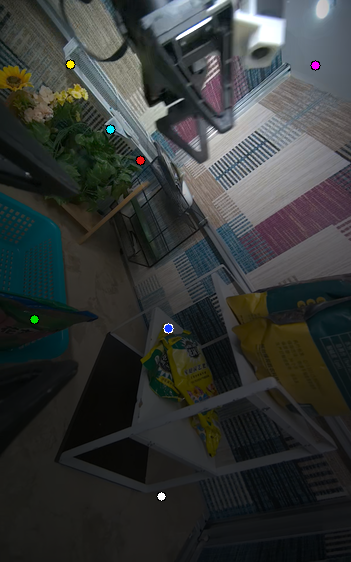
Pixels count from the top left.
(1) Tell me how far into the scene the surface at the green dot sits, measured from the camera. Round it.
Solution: 22 centimetres
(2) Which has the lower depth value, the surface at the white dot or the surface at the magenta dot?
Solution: the surface at the white dot
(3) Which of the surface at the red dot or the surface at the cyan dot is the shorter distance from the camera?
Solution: the surface at the cyan dot
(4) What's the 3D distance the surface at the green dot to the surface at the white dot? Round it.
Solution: 51 centimetres
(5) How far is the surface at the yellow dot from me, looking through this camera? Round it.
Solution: 52 centimetres
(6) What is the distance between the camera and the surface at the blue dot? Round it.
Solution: 48 centimetres
